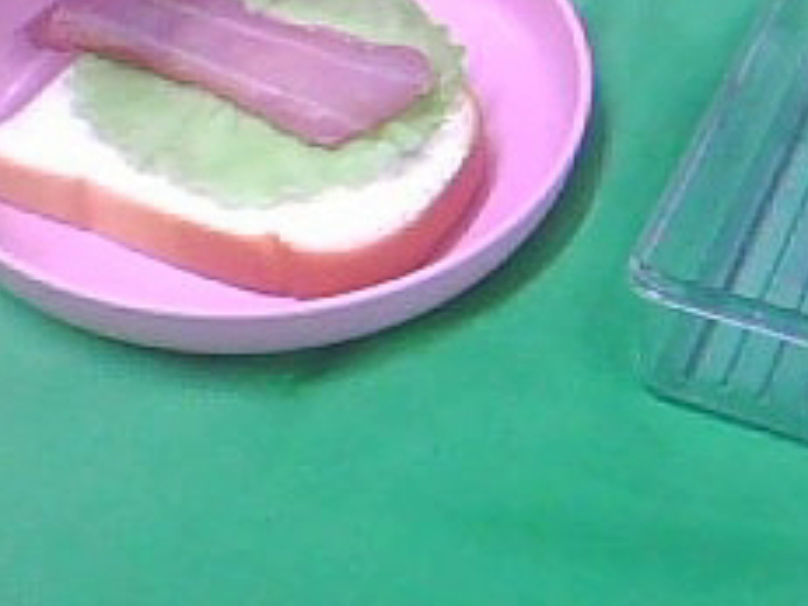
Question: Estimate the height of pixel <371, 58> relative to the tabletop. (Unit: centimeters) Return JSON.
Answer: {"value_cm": 3.4}

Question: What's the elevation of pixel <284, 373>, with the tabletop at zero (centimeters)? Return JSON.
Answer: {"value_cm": 0.0}

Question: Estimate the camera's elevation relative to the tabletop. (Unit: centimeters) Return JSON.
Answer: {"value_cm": 35.7}

